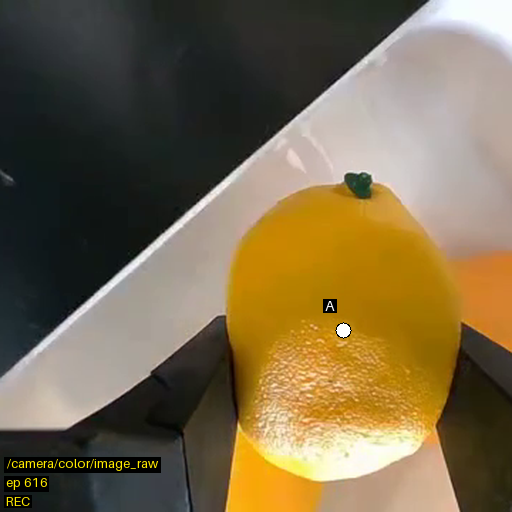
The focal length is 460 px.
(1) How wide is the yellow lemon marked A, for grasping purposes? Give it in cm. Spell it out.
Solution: four centimetres
